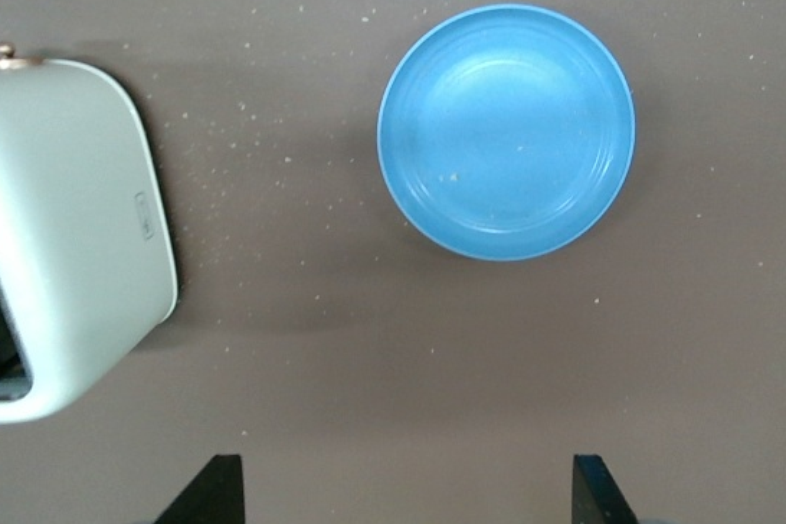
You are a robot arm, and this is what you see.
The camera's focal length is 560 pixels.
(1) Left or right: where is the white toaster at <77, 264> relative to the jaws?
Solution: left
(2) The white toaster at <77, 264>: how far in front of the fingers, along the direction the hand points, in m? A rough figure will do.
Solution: 0.20
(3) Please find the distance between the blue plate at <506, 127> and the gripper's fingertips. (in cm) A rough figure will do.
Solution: 33
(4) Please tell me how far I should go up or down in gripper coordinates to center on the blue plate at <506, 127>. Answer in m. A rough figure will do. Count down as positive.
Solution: -0.14
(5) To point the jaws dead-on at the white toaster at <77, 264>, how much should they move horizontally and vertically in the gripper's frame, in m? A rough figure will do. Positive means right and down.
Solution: (-0.23, -0.04)
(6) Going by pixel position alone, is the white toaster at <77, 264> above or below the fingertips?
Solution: above
